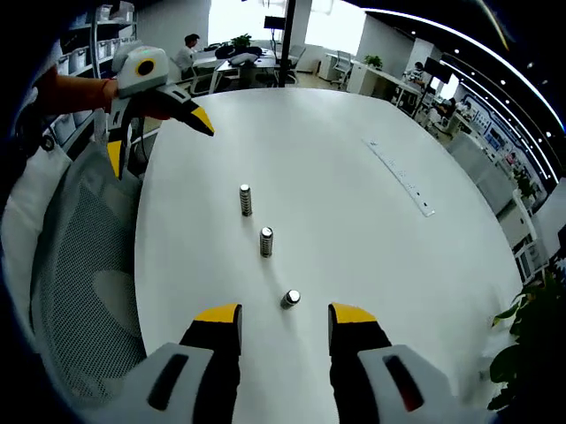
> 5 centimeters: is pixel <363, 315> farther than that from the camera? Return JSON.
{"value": true}
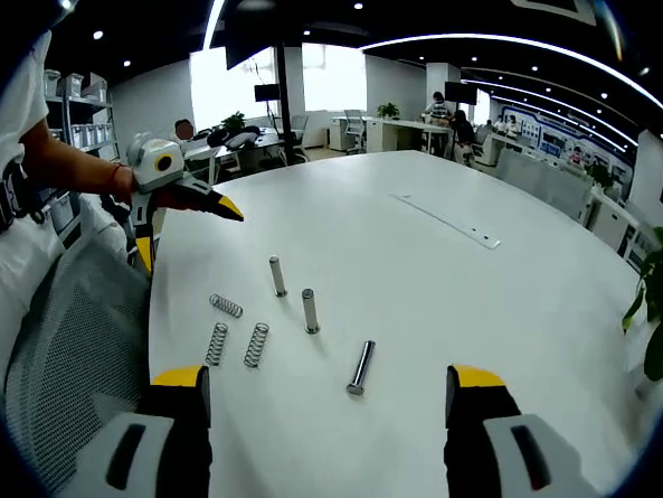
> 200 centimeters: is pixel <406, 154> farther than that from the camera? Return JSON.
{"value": false}
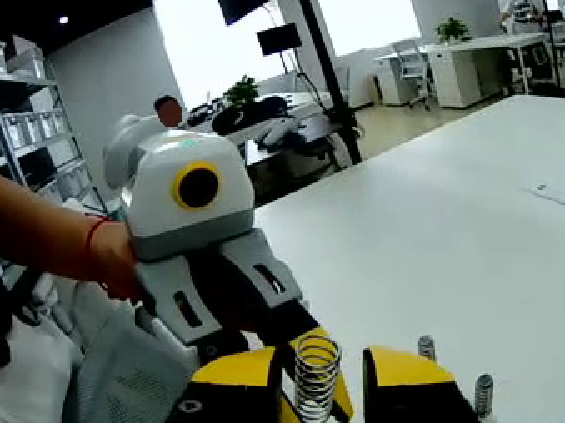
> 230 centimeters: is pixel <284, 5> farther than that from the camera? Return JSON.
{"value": true}
